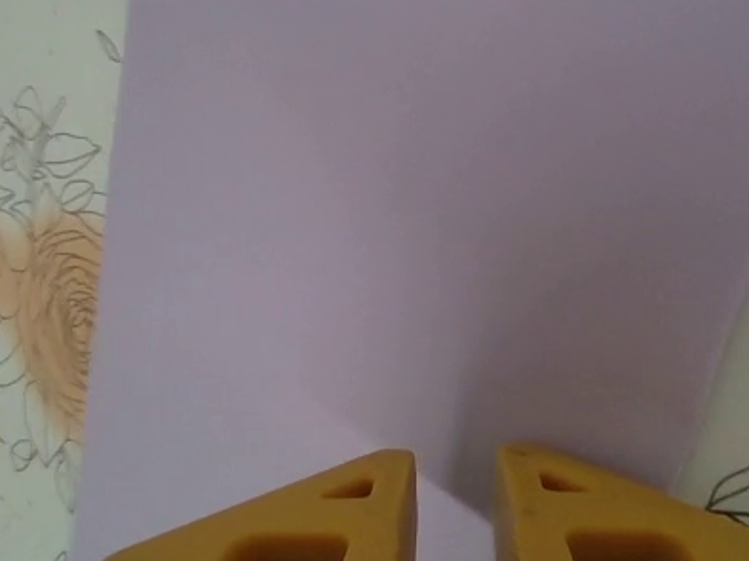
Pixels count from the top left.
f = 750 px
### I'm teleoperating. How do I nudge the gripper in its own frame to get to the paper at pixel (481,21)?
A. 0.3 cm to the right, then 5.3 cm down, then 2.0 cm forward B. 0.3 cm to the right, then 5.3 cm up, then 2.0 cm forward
B.

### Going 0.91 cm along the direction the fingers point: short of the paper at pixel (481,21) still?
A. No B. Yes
B.

